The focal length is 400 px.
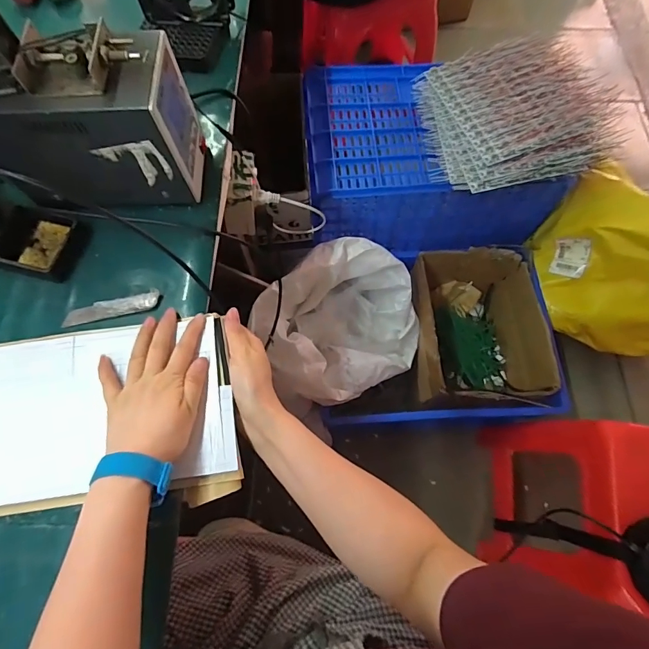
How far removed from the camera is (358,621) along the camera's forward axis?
0.42 meters

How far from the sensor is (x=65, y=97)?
0.34 m

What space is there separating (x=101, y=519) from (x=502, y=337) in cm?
100.7

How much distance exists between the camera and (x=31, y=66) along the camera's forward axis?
0.34m

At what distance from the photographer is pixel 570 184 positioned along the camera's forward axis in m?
0.87

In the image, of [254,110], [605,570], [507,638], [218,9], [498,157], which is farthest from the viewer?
[254,110]

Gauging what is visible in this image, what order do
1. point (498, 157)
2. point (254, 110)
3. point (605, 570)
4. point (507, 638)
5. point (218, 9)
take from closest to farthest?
1. point (507, 638)
2. point (218, 9)
3. point (605, 570)
4. point (498, 157)
5. point (254, 110)

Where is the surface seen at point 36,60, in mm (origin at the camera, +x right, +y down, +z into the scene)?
(-245, -226, 344)

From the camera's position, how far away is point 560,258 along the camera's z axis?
937mm

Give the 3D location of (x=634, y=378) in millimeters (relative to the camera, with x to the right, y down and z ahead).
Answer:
(825, 144, 1073)

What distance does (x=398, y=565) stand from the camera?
35.0 cm

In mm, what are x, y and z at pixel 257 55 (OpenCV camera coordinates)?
(-198, -795, 1192)

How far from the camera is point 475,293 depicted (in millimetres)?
1063

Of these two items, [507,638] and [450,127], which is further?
[450,127]

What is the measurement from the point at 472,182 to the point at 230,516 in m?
0.87

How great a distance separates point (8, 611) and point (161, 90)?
0.46 metres

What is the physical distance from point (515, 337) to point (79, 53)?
0.98 meters

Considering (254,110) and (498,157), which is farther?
(254,110)

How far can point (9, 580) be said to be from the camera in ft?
1.11

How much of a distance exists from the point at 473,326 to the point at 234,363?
2.771 ft

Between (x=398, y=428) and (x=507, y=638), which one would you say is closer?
(x=507, y=638)

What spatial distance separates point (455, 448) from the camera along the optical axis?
1.03 meters

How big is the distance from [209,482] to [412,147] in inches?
31.43
